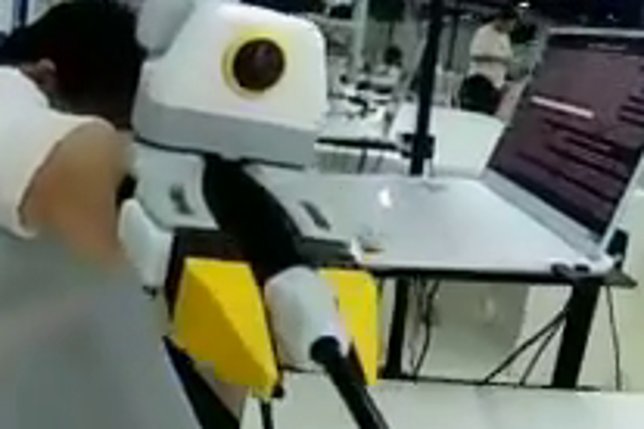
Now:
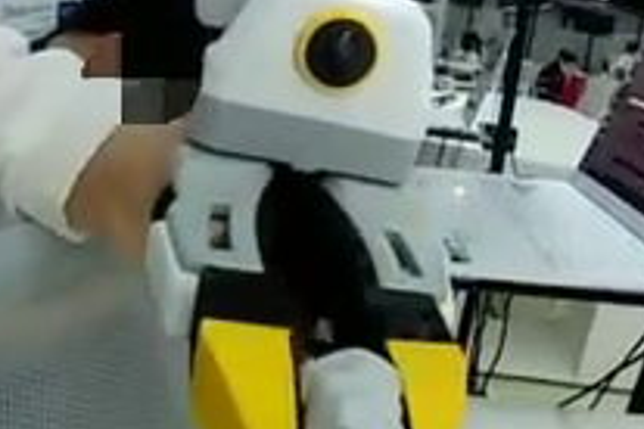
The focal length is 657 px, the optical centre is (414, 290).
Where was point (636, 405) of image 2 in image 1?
[556, 382]
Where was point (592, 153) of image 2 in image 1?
[499, 151]
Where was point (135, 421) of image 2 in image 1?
[79, 402]
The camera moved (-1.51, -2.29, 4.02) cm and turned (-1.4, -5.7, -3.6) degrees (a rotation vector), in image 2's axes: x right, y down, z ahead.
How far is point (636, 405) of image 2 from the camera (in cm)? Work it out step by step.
Same point in image 1: (556, 382)
Lens distortion: too large to triangulate
Depth ≈ 75.8 cm
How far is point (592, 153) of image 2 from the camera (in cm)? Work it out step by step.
Same point in image 1: (499, 151)
Lens distortion: too large to triangulate
Depth ≈ 81.3 cm
